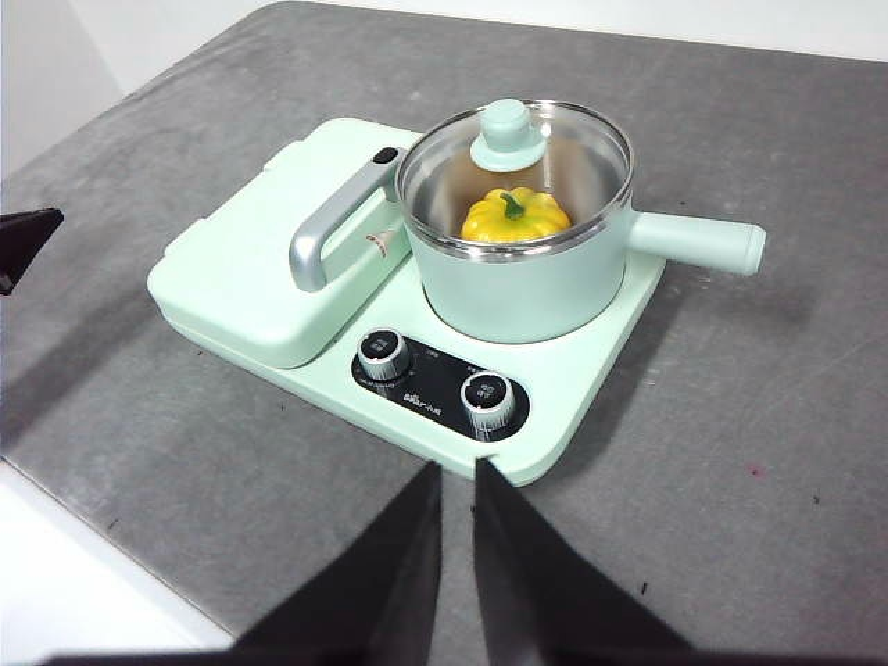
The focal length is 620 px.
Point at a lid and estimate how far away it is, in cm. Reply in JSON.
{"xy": [507, 139], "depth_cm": 39.0}
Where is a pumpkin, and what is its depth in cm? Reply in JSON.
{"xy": [515, 214], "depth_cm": 44.2}
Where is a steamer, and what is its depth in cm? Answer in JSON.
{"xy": [534, 285], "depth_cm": 39.2}
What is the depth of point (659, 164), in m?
0.627
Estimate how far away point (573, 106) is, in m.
0.434
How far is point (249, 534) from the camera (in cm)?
43.5
